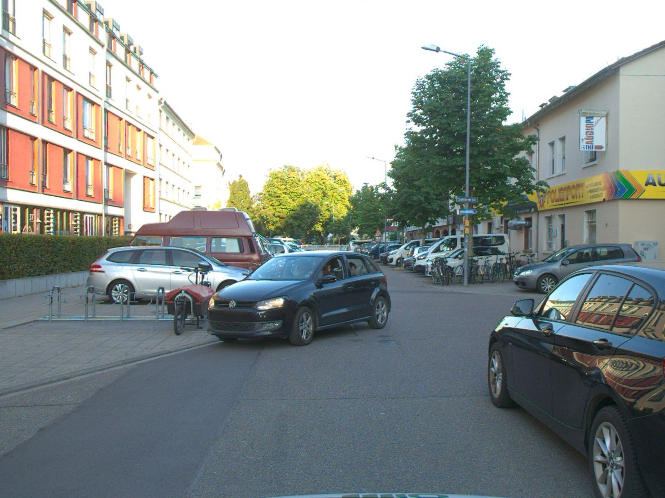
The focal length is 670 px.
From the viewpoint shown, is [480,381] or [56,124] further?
[56,124]

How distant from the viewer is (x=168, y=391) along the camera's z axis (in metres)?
7.43

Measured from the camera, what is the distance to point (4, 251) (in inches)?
725

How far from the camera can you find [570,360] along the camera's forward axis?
182 inches

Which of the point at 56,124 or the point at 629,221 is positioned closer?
the point at 629,221

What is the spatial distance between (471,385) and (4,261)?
15.1 m

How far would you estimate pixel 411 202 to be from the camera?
42431 millimetres

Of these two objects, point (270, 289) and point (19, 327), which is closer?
point (270, 289)

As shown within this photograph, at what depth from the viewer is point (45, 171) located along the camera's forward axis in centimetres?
3750

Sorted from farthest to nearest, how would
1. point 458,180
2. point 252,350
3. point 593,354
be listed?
point 458,180 → point 252,350 → point 593,354

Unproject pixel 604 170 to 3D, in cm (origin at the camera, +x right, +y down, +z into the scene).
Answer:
(1085, -298, 2637)

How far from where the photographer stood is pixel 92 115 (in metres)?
44.9

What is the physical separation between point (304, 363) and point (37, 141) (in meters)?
32.1

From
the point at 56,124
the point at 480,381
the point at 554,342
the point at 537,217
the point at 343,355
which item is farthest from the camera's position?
the point at 56,124

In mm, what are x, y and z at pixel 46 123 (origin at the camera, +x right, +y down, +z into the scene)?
(-15604, -6561, 37245)

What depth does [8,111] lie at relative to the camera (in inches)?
1294

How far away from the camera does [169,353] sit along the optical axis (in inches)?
400

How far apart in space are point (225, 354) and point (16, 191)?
28222 mm

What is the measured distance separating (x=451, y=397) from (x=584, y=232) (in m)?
23.8

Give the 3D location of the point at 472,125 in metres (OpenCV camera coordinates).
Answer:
(5.64, -4.72, 26.77)

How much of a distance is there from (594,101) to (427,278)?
33.3ft

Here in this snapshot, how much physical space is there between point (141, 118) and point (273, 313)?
160 ft

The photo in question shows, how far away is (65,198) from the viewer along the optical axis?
39824 millimetres
